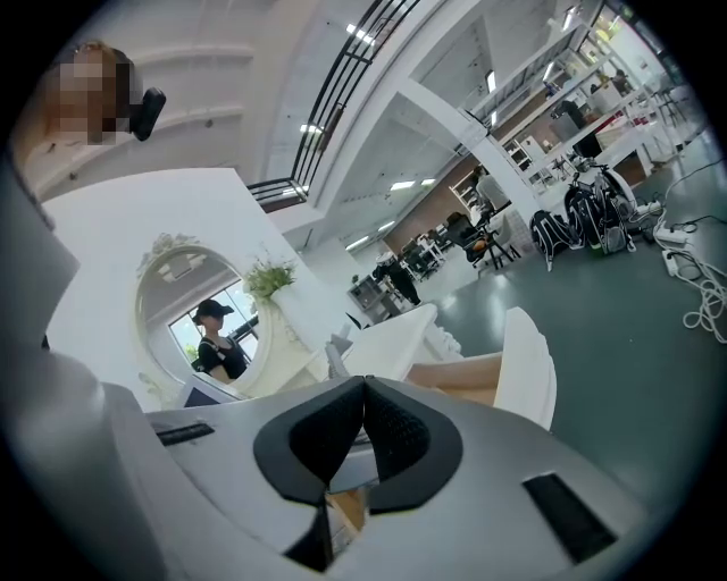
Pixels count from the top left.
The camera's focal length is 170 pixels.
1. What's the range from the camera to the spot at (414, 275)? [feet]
~15.6 ft.
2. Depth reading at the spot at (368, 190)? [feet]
~11.1 ft.
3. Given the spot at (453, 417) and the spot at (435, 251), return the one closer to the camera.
The spot at (453, 417).
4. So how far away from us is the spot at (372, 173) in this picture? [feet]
~9.2 ft.
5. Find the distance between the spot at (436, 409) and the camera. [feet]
~0.2 ft.
